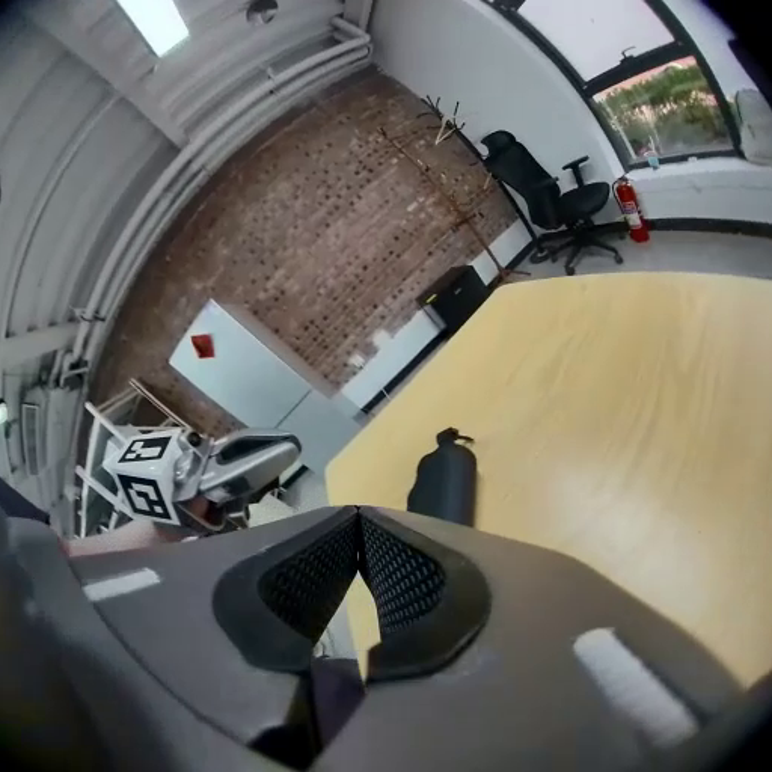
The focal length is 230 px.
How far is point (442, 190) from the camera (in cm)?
139.8
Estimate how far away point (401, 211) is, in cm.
164.9
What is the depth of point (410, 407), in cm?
42.8
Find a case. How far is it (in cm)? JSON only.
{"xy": [442, 481], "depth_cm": 19.6}
